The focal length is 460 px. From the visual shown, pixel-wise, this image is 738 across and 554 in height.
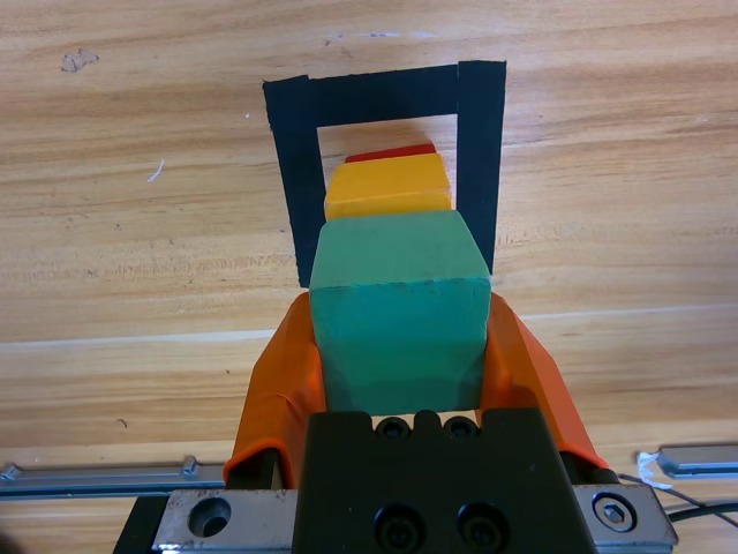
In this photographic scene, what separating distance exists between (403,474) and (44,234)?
0.243 metres

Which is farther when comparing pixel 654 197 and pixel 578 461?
pixel 654 197

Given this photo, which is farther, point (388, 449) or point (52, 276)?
point (52, 276)

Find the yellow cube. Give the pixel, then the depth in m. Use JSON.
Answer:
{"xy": [386, 189], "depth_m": 0.142}

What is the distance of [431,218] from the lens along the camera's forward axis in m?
0.132

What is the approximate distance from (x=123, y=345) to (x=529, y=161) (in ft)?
0.809

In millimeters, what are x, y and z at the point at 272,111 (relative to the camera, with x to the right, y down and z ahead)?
(-42, -74, 198)

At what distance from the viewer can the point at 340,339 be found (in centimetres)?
11.4

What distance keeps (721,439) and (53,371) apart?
434 mm

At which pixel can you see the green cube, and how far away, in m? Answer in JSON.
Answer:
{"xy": [398, 328], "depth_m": 0.113}

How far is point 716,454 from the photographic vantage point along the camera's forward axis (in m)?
0.295

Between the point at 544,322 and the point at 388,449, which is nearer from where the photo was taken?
the point at 388,449

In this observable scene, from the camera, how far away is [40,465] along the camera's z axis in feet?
1.078

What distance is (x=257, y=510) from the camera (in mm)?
75

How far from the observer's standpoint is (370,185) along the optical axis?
0.148 metres

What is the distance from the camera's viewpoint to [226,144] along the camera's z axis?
20.7 centimetres

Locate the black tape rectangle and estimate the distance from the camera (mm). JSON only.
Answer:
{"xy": [293, 151], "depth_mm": 207}

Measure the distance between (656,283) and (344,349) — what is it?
201 millimetres

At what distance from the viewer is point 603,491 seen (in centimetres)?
7.4

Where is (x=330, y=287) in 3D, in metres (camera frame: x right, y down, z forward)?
(-0.009, 0.002, 0.107)

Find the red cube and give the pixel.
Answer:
[391,151]
